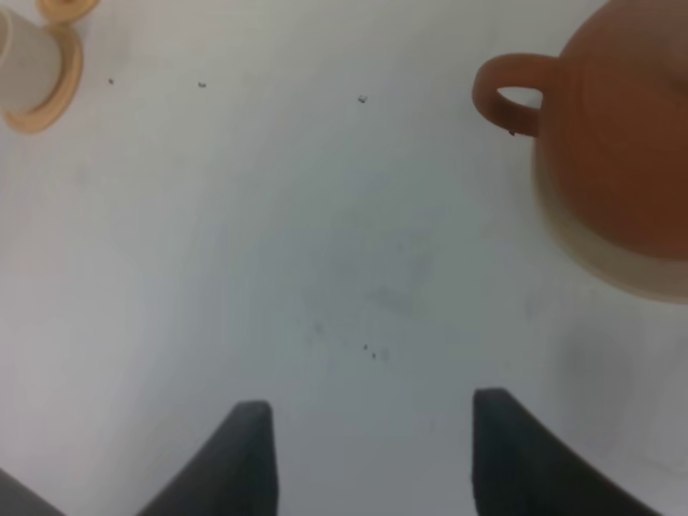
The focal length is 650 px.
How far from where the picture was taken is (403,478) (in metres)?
0.253

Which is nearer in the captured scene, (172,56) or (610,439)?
(610,439)

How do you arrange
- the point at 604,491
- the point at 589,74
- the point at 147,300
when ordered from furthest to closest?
the point at 147,300, the point at 589,74, the point at 604,491

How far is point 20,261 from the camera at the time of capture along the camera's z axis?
38.7cm

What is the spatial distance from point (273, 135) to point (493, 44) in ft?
0.362

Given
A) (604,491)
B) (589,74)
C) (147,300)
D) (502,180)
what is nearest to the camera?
(604,491)

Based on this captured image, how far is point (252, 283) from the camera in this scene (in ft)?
0.994

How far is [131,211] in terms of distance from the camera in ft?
1.145

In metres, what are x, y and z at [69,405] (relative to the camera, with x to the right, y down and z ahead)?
(-0.142, 0.075, 0.341)

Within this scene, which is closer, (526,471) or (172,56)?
(526,471)

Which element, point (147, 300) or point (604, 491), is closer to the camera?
point (604, 491)

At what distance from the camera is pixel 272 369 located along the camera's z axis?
0.945 feet

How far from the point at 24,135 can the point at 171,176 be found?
0.132 metres

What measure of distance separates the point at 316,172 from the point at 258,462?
8.36 inches

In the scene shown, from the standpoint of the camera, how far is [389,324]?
26.9 cm

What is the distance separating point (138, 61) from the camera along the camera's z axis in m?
0.372

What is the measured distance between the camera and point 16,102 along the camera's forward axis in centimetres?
37.3

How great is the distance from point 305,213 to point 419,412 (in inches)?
4.08

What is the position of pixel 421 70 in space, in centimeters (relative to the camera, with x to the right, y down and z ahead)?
(3.5, -8.5, 28.6)

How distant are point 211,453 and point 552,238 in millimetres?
182

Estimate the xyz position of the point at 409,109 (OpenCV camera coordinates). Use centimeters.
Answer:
(2.9, -6.7, 28.5)

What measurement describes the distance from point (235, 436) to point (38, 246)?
1.069ft

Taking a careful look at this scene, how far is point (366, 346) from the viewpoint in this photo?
272 mm
